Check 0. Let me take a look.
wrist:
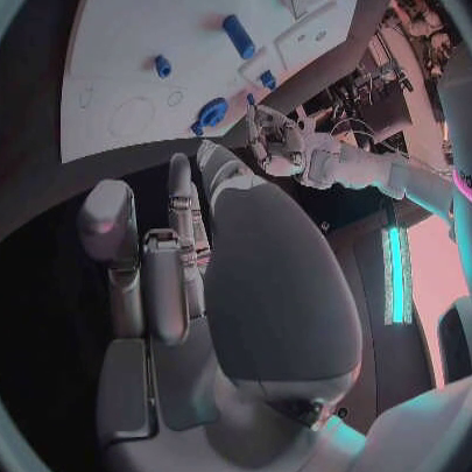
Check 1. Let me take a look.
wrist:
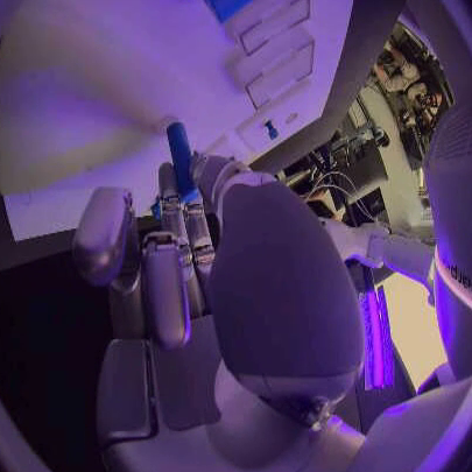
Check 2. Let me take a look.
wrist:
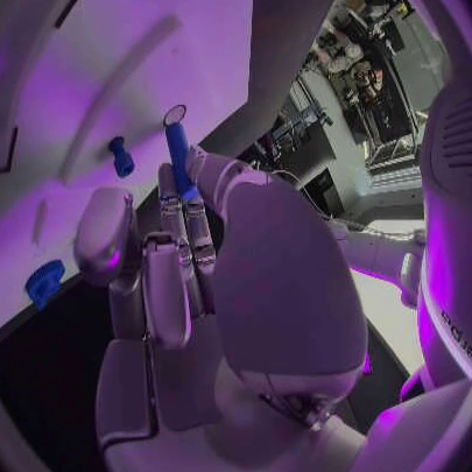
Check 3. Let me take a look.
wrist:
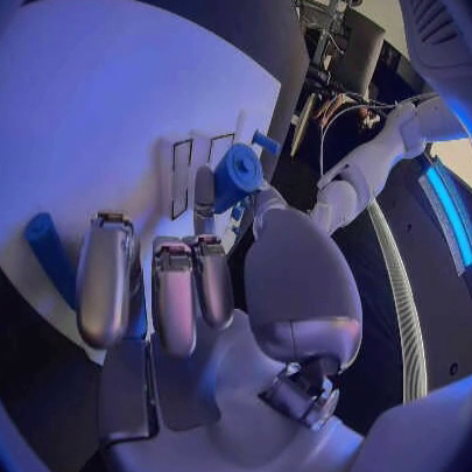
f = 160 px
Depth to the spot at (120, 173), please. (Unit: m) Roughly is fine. 0.07 metres.
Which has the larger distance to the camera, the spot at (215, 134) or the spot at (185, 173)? The spot at (215, 134).
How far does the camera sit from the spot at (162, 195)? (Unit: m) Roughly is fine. 0.12 metres.
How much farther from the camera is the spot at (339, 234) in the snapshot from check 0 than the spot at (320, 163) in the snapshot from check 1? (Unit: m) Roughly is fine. 2.02 metres.
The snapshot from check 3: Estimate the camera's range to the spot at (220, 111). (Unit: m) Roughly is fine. 0.13 metres.
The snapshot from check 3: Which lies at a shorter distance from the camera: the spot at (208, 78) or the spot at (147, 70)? The spot at (147, 70).
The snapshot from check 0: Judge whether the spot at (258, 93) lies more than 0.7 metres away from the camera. Nope.
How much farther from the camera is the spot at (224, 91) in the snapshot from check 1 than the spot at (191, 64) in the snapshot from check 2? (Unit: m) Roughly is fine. 0.04 metres.
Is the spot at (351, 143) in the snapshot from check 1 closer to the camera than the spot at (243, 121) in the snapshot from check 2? Nope.
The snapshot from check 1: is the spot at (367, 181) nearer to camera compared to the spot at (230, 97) Nope.
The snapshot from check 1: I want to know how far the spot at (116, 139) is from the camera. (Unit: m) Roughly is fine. 0.10 metres.
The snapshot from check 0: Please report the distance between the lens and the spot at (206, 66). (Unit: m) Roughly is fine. 0.15 metres.
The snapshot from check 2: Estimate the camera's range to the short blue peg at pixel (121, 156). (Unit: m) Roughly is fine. 0.08 metres.
